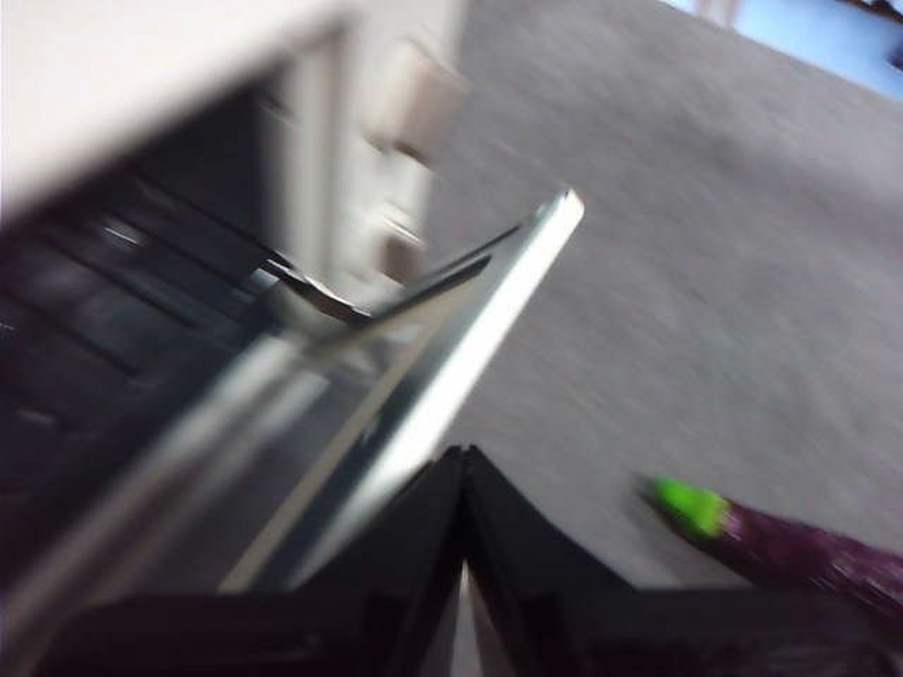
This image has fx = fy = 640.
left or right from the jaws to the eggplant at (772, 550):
right
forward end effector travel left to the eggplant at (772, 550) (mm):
132
